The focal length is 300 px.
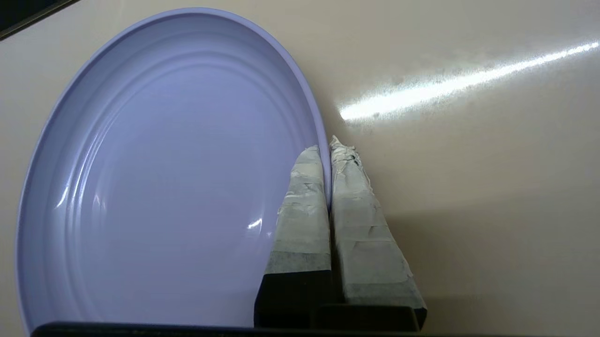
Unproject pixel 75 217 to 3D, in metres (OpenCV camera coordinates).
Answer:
(-0.136, 0.029, 0.179)

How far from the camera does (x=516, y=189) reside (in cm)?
13.7

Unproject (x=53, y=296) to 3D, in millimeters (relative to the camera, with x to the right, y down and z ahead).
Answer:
(-139, 71, 166)

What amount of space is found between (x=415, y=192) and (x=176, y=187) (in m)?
0.128

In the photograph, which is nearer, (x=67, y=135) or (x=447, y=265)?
(x=447, y=265)

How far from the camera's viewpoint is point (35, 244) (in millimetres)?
170

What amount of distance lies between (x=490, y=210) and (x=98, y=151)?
0.218 m

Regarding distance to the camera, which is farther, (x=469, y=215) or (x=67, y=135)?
(x=67, y=135)

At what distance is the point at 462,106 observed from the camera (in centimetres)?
14.3

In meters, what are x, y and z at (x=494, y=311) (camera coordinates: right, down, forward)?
(0.087, 0.065, 0.136)

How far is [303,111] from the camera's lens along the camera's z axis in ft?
0.452

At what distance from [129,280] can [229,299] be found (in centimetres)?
6.2

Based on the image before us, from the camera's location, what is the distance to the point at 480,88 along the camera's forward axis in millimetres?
140

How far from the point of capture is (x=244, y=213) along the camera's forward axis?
0.157m

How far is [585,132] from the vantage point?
0.426ft

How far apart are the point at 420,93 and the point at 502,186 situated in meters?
0.058

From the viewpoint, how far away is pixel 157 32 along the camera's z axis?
0.524 feet

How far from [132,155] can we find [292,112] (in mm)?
103

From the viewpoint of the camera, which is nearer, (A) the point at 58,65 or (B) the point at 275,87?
(B) the point at 275,87

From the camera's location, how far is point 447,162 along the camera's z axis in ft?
0.479

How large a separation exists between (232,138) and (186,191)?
0.040m
